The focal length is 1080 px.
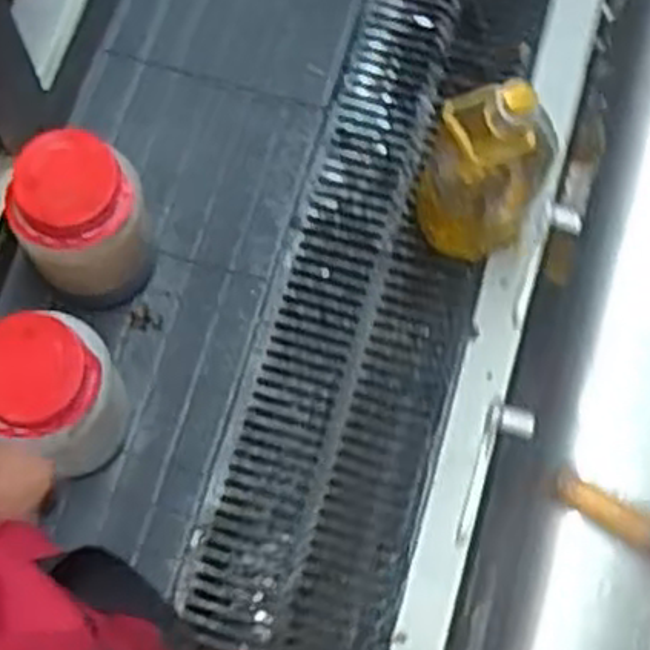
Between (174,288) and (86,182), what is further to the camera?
(174,288)

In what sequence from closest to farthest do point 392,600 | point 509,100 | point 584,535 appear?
point 584,535 → point 509,100 → point 392,600

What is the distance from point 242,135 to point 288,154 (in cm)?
8.0

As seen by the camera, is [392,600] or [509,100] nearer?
[509,100]

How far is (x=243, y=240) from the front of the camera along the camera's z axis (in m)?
1.62

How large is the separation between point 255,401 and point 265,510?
0.16 metres

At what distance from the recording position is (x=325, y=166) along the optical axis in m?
1.69

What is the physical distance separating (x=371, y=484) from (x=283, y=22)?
799 mm

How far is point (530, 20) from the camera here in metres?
1.80

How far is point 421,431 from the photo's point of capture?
1.56 metres

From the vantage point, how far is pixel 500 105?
1.32 metres

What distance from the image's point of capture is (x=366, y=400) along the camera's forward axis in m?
1.57

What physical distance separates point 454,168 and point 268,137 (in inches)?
11.74

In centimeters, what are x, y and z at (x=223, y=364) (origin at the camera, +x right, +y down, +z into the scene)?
(-14.9, 5.9, 158.3)

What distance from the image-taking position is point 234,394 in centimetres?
156.8

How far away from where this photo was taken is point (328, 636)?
58.11 inches

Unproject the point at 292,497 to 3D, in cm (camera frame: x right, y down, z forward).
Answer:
(-4.6, 24.2, 153.0)

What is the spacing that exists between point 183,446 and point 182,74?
619 millimetres

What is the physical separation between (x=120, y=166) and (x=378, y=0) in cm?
67.1

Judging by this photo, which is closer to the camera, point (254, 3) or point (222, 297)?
point (222, 297)

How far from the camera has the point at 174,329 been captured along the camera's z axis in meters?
1.60

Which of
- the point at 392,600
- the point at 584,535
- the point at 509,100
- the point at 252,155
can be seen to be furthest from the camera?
the point at 252,155

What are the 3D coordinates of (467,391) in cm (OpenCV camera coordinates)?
(20.7, 9.6, 159.7)
